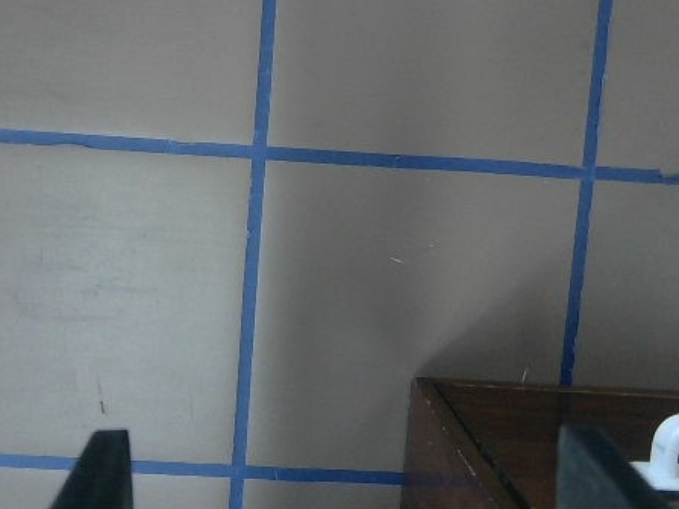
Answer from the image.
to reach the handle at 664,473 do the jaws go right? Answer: yes
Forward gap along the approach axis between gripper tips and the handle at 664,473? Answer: 7.4 in in the pointing direction.
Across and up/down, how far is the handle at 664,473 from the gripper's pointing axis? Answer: Move 7.2 in right and 4.2 in down.
